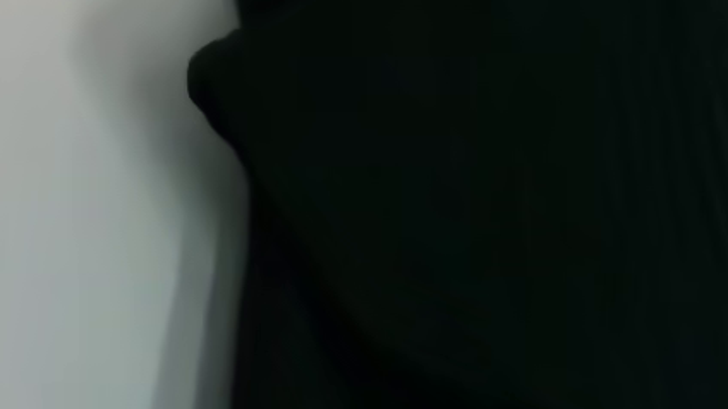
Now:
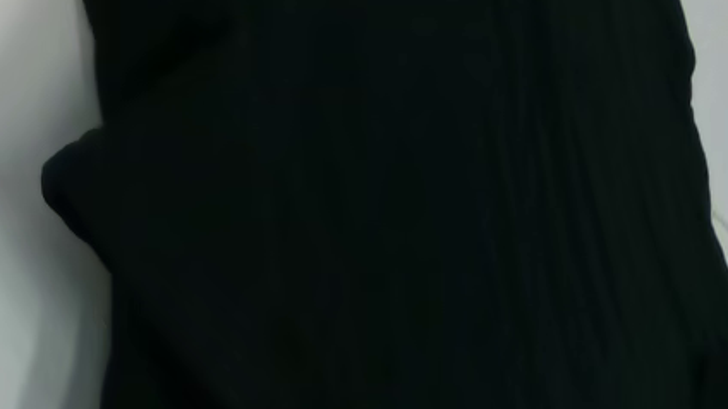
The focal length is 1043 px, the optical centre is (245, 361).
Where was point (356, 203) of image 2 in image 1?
[488, 131]
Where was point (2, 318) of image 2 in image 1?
[145, 224]
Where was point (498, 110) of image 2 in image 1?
[631, 46]
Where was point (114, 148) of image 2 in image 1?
[255, 56]
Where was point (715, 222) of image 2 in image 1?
out of view
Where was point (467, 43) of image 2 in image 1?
out of view
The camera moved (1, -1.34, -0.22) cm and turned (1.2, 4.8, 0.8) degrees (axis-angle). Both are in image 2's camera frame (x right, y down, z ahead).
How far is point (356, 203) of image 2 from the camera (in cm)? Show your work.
In image 1: (488, 131)
Lens distortion: small
Corrected for the turn = (488, 131) rotated by (-1.2, -4.8, -0.8) degrees = (394, 155)
Parallax in y = 155 - 203 = -48 px
Pixels from centre = 155 - 361 = -206 px
Depth = (focal length * move down - pixels from centre * move ahead) / parallax = (1043 * (-1.34) - (-206) * (-0.22)) / (-48) = (-1397.62 - 45.32) / (-48) = -1442.94 / (-48) = 30.1 cm
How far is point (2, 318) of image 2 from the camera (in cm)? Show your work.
In image 1: (145, 224)
Lens distortion: small
Corrected for the turn = (145, 224) rotated by (-1.2, -4.8, -0.8) degrees = (54, 247)
Parallax in y = 247 - 318 = -71 px
Pixels from centre = 247 - 361 = -114 px
Depth = (focal length * move down - pixels from centre * move ahead) / parallax = (1043 * (-1.34) - (-114) * (-0.22)) / (-71) = (-1397.62 - 25.08) / (-71) = -1422.7 / (-71) = 20.0 cm
